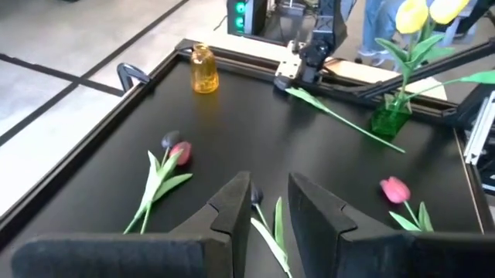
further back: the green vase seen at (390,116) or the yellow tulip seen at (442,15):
The green vase.
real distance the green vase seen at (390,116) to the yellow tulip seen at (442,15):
9 inches.
